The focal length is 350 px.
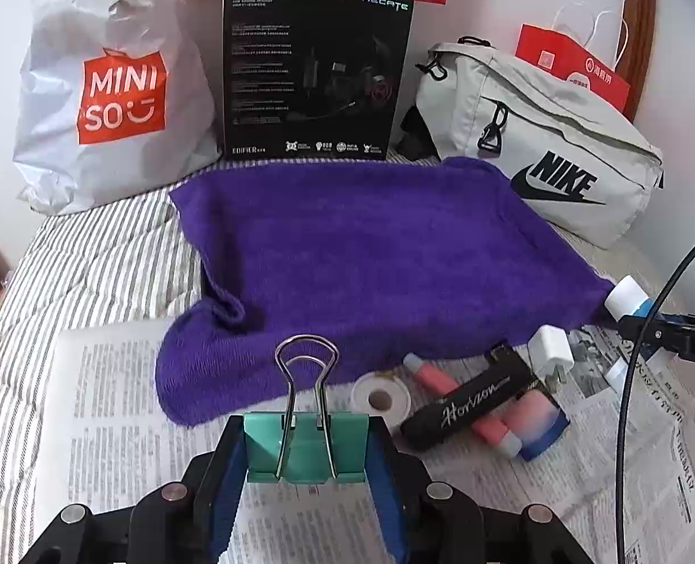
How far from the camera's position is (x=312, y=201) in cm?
32.2

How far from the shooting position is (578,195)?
37.2 centimetres

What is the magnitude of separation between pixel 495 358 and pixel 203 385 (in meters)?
0.182

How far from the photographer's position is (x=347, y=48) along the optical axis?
0.334 meters

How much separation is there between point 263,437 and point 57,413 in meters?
0.149

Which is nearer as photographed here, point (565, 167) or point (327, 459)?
point (327, 459)

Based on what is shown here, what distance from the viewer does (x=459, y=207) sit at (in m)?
0.368

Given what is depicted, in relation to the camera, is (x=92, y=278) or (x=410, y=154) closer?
(x=92, y=278)

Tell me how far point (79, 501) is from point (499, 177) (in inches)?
18.69

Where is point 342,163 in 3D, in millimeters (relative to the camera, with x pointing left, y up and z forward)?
(2, 119, 333)

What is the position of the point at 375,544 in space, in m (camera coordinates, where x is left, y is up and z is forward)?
(-0.017, -0.118, 0.126)

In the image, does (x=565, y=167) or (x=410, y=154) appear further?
(x=410, y=154)

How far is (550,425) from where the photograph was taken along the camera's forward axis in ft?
0.540

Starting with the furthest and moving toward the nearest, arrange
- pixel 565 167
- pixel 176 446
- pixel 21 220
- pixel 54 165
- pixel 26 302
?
pixel 21 220, pixel 565 167, pixel 54 165, pixel 26 302, pixel 176 446

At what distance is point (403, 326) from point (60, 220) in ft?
1.223

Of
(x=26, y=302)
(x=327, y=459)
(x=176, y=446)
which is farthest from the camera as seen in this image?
(x=26, y=302)

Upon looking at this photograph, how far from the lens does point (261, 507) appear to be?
5.24 inches

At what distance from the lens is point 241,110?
13.95 inches

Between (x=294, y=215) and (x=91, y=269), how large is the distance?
0.186 m

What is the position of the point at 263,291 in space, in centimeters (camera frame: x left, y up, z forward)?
(5.7, -0.6, 23.2)

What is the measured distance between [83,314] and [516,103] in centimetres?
49.5

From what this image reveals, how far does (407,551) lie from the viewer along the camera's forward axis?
5.5 cm

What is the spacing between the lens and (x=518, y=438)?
166mm
